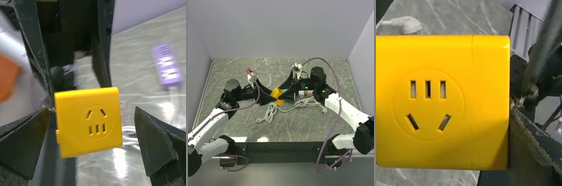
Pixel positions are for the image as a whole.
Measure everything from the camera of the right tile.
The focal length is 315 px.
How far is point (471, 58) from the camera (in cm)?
12.9
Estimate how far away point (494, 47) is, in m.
0.128
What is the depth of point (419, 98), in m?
0.132
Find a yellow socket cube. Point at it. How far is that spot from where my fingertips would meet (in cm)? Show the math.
Where the fingertips would meet: at (445, 113), depth ≈ 14.9 cm
Yellow socket cube: at (441, 102), depth ≈ 13.1 cm
Ahead = object depth − fingertip depth = 13.1 − 14.9 = -1.8 cm
Right of the fingertips ≈ -0.1 cm
Down from the fingertips ≈ -0.7 cm
Total distance = √(ahead² + right² + down²) = √((-1.8)² + (-0.1)² + (-0.7)²) = 1.9 cm
